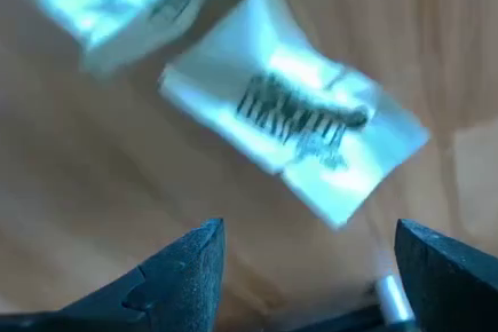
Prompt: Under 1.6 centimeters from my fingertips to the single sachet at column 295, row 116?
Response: no

